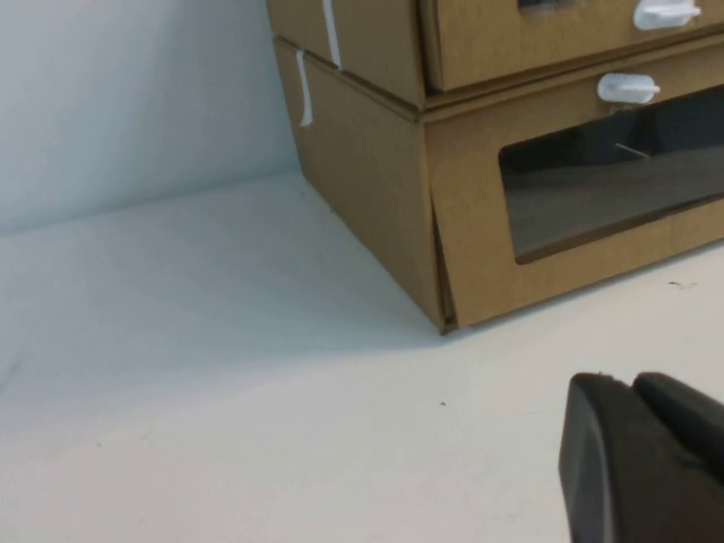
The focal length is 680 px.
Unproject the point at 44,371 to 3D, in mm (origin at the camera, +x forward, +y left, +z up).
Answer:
(482, 216, -64)

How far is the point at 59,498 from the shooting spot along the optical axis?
1.225 feet

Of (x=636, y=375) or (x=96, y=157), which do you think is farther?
(x=96, y=157)

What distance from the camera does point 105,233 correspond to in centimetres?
68.1

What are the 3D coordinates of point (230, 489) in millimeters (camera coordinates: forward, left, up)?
(359, 65, -109)

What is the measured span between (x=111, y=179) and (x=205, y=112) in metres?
0.121

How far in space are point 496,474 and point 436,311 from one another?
12.6 centimetres

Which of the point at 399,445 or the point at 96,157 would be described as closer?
the point at 399,445

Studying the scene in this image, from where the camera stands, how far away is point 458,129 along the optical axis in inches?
14.70

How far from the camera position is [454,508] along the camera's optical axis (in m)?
0.326

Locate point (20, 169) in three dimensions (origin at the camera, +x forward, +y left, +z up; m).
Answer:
(0.694, 0.335, 0.112)

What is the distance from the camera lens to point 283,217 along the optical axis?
65.1cm

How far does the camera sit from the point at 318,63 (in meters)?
0.527

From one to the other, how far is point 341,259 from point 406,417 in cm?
20.4

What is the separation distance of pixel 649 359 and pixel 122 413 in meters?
0.317

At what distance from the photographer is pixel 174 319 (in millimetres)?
518

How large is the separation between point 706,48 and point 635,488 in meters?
0.401

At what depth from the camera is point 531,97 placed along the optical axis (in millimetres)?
380

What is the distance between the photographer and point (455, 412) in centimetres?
38.2

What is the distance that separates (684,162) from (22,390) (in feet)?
1.528

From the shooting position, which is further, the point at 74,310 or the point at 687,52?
the point at 74,310
